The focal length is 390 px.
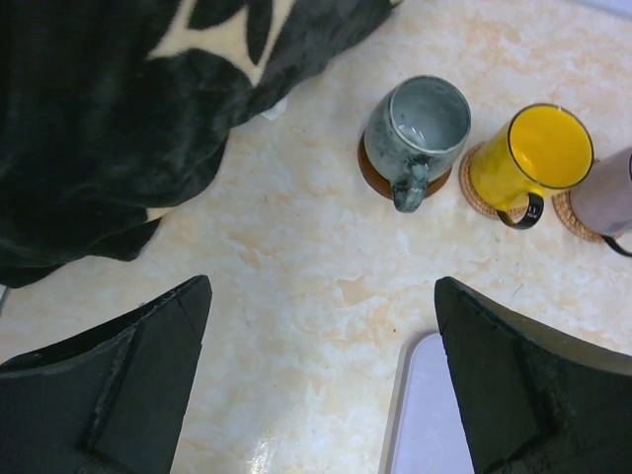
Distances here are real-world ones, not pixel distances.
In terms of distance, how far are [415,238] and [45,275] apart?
37.0cm

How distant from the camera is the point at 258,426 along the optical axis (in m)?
0.364

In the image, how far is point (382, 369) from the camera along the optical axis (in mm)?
389

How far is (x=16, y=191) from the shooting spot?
226mm

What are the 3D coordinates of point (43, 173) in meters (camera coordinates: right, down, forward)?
(-0.164, -0.038, 0.225)

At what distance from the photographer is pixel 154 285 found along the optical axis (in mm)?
379

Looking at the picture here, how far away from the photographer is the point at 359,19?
14.84 inches

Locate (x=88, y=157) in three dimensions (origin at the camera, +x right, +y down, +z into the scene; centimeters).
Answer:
(-14.3, -4.9, 23.5)

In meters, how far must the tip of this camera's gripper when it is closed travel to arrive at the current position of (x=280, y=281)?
0.251

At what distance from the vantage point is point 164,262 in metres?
0.385

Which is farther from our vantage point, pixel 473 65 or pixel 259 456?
pixel 473 65

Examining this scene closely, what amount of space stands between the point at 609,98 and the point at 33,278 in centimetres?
69.6

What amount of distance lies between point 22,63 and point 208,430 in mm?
319

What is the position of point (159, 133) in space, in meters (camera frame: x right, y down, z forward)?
(-0.109, -0.070, 0.258)

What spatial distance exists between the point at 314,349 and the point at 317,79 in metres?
0.304

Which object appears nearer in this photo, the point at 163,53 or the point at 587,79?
the point at 163,53

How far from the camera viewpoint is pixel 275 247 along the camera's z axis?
0.402 metres

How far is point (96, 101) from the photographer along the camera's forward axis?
0.689ft

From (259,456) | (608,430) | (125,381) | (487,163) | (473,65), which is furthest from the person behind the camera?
(473,65)

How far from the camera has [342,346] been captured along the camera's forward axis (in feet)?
1.277

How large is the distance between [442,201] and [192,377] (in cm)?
36.7

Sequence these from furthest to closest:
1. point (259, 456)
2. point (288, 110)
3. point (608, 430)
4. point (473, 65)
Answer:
point (473, 65), point (288, 110), point (259, 456), point (608, 430)

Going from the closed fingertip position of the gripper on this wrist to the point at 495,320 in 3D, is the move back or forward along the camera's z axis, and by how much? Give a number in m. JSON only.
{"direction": "back", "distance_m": 0.051}

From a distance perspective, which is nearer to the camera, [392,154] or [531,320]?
[531,320]

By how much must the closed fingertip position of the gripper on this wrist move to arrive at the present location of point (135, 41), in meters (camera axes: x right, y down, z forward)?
(-0.099, -0.123, 0.053)

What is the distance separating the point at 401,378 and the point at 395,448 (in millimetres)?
65

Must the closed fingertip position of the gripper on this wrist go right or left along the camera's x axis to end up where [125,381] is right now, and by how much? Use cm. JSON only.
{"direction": "left", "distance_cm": 4.5}
